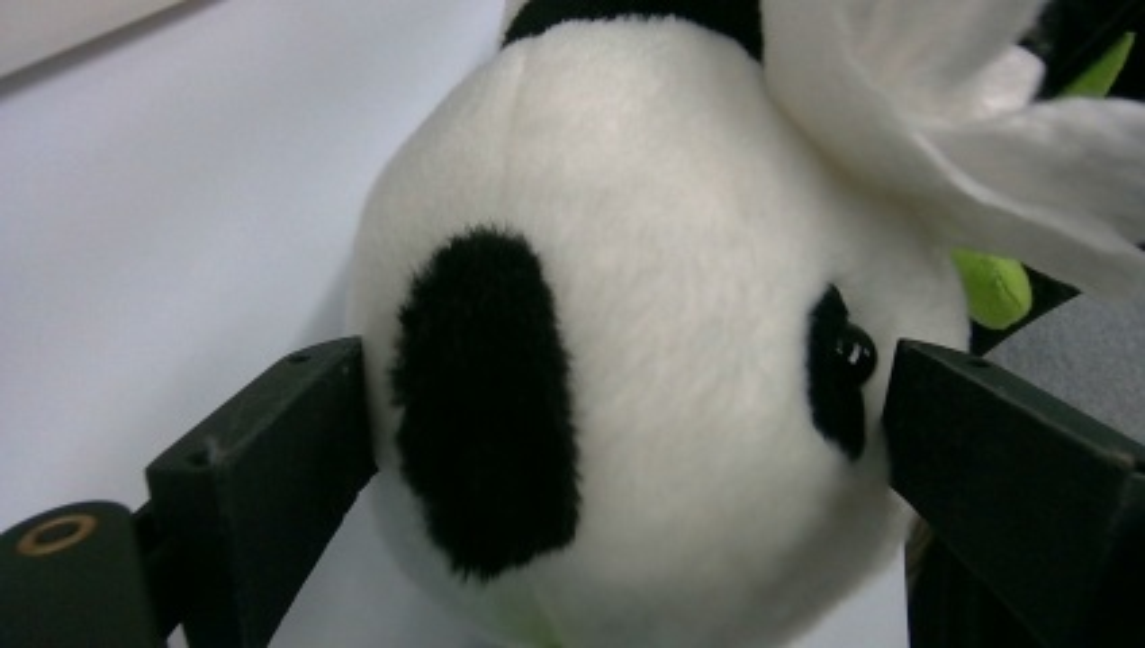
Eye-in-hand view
Estimate the actual length of the black ear seen at 487,444. In m, please. Digits only.
0.050
Along the viewing direction, how far away is the plush panda seen at 679,206? In m, please. Digits only.
0.085
distance from camera to the glossy black eye seen at 841,346? In m, please. Digits only.
0.090
